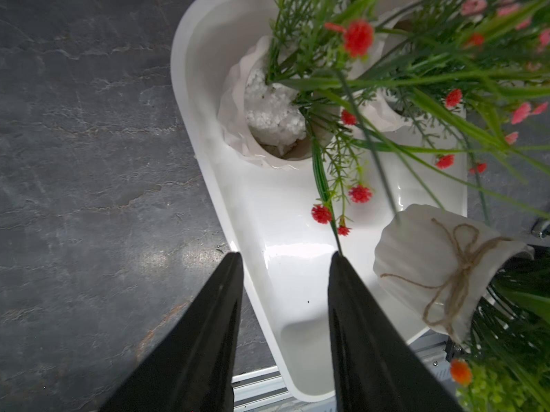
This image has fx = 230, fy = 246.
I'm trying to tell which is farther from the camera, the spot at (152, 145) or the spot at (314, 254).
the spot at (314, 254)
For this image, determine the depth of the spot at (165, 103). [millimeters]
206 mm
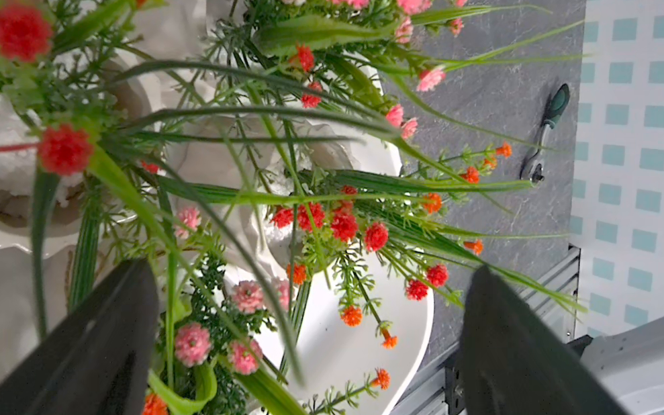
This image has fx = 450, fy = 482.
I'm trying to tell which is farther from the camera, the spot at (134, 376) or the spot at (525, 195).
the spot at (525, 195)
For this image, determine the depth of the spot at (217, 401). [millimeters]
166 mm
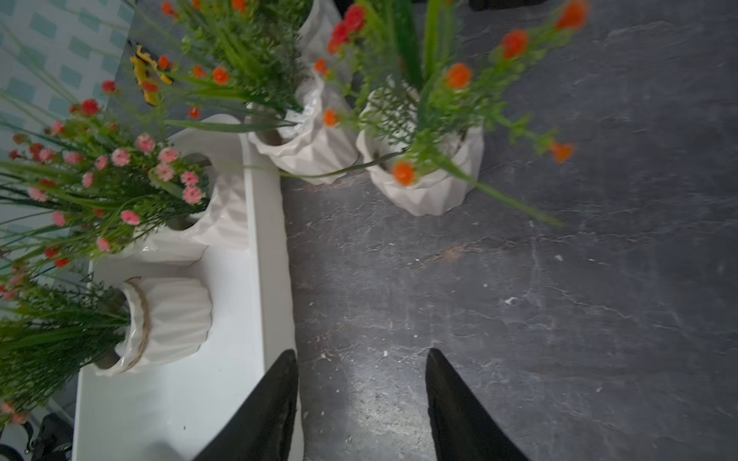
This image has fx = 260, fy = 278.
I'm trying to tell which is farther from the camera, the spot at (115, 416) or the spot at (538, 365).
the spot at (115, 416)
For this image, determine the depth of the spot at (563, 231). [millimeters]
200 mm
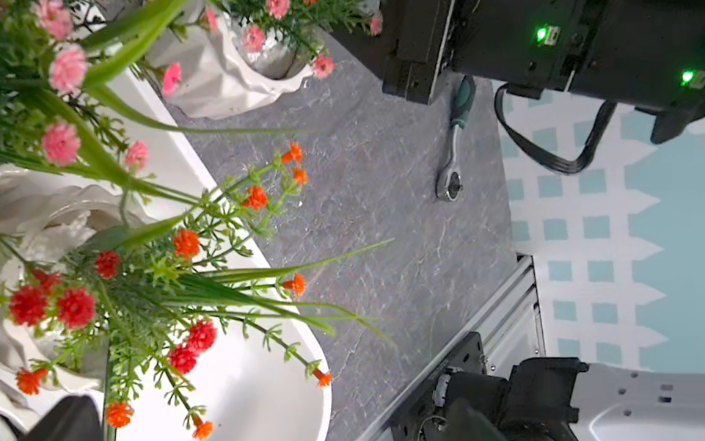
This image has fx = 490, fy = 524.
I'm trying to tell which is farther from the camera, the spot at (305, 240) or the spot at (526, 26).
the spot at (305, 240)
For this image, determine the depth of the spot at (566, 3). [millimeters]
256 mm
